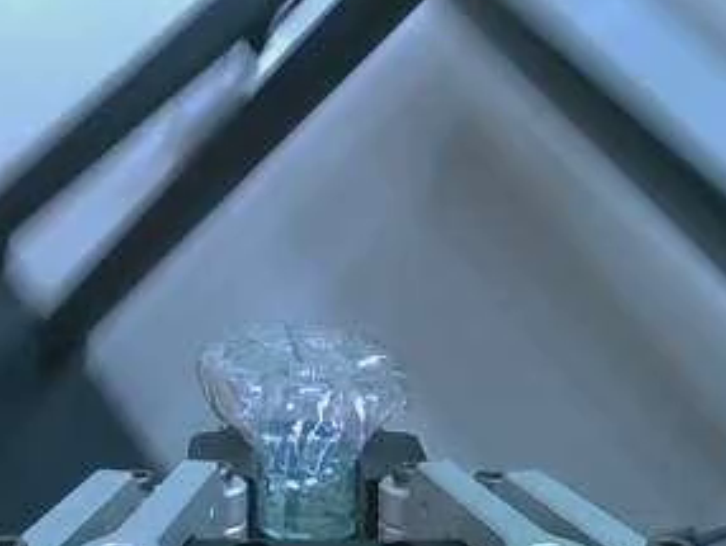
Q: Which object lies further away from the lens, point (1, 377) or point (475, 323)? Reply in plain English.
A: Given point (1, 377) and point (475, 323), the farther one from the lens is point (475, 323).
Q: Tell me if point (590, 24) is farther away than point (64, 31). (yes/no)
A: No
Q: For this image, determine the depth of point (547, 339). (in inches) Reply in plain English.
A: In this image, the depth of point (547, 339) is roughly 35 in.
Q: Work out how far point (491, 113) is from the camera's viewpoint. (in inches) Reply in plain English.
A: The camera sees point (491, 113) at a depth of 36 in.
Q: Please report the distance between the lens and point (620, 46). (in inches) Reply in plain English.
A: The camera sees point (620, 46) at a depth of 34 in.
